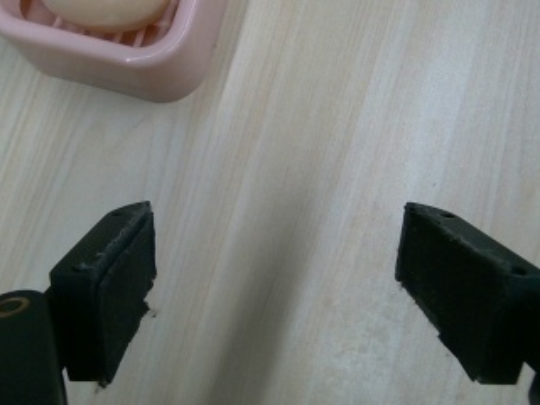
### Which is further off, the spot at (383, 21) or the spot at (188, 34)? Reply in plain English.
The spot at (383, 21), by depth.

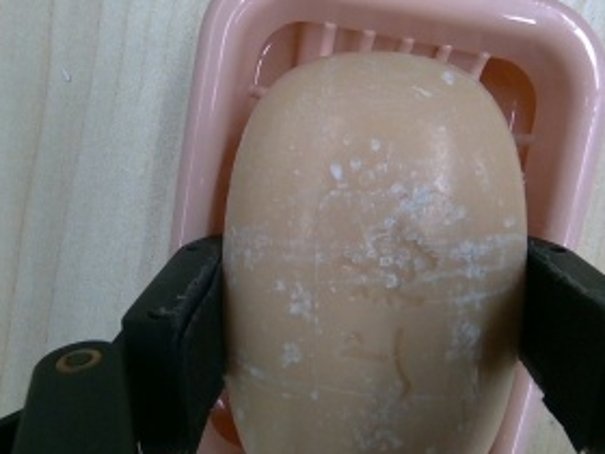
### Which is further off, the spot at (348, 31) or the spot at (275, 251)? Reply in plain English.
The spot at (348, 31), by depth.

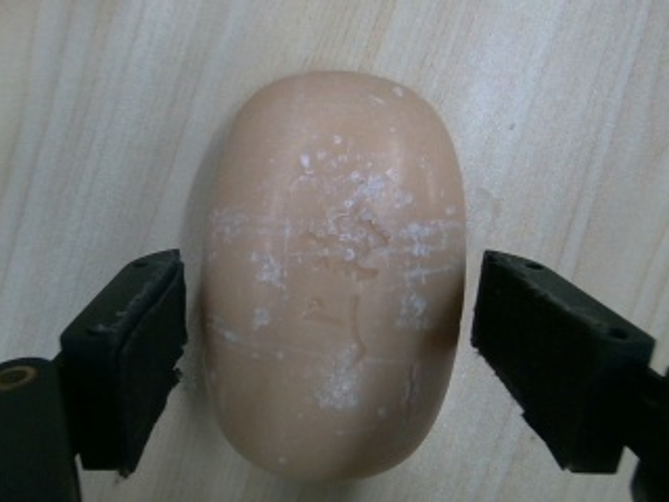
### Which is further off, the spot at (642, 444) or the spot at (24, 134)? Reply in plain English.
The spot at (24, 134), by depth.

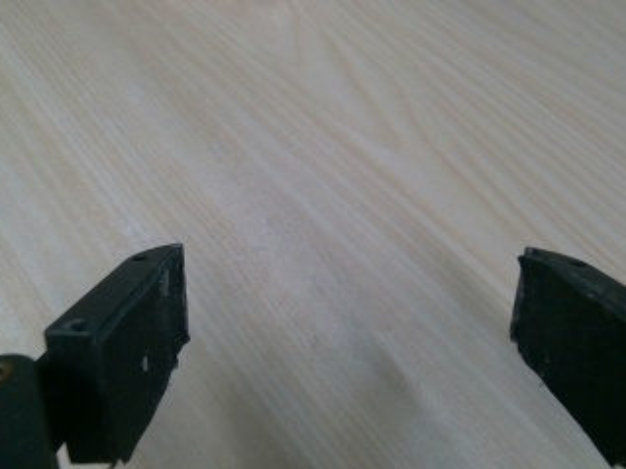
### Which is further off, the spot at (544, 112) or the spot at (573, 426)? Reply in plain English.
The spot at (544, 112), by depth.

